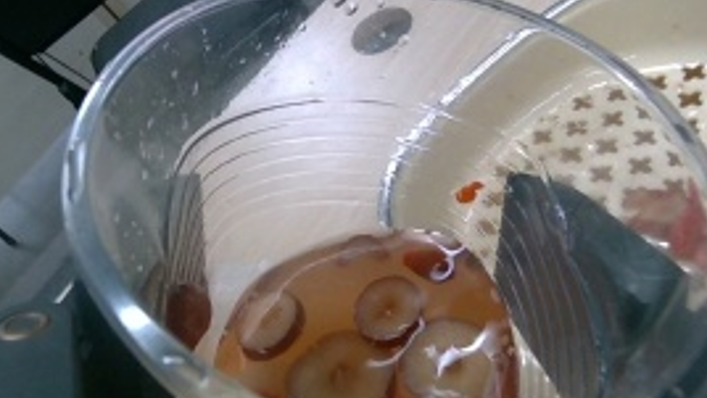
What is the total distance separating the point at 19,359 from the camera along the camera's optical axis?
6.0cm

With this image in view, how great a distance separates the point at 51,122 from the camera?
1.53 m

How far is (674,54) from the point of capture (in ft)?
0.68

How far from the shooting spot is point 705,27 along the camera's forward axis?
199 mm

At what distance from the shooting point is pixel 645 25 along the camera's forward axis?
0.21 metres

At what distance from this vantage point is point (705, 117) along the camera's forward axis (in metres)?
0.19

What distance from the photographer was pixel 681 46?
205 mm

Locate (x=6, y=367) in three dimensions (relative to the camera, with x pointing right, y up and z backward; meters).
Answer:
(-0.038, -0.018, -0.059)

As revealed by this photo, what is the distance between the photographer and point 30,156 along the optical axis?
5.062 ft

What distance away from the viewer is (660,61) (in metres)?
0.21
